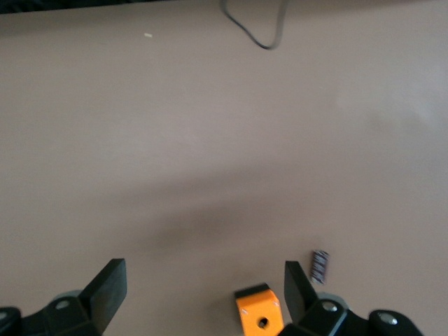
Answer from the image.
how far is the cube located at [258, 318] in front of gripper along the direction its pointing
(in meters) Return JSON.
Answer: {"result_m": 0.299}
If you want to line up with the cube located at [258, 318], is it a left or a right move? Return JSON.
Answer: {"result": "right"}
